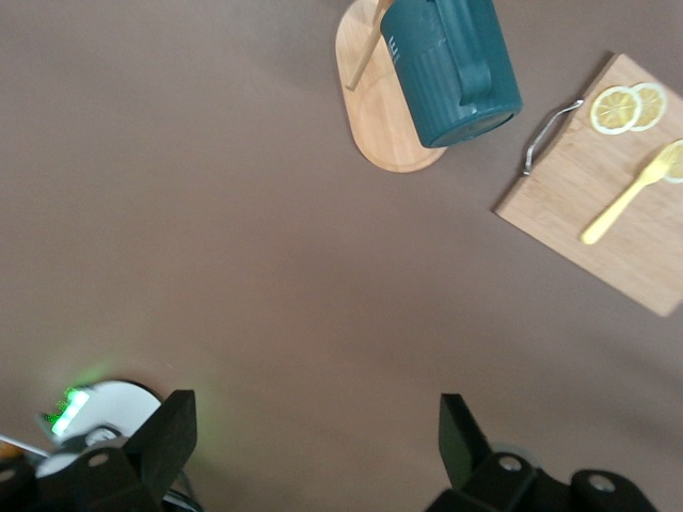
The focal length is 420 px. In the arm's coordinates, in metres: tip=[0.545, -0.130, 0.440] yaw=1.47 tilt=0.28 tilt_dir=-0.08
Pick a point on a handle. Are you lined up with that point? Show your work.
Handle: pixel (463, 40)
Spot straight below the gripper: (334, 191)
Gap right in the picture ≈ 0.088 m
Gap up in the picture ≈ 0.153 m
Picture right, in the arm's axes = (cos(yaw), sin(yaw)) = (cos(1.47), sin(1.47)) = (0.101, 0.995)
Picture up, in the arm's axes = (-sin(yaw), cos(yaw)) = (-0.995, 0.101)
Move = gap right × picture right + gap up × picture up = 0.088 × (0.101, 0.995) + 0.153 × (-0.995, 0.101) = (-0.143, 0.103) m
New position = tip + move = (0.545, -0.130) + (-0.143, 0.103) = (0.402, -0.027) m
Distance to move = √((-0.143)² + 0.103²) = 0.176 m
Lined up (within 0.02 m)? 0.176 ≥ 0.02, so no
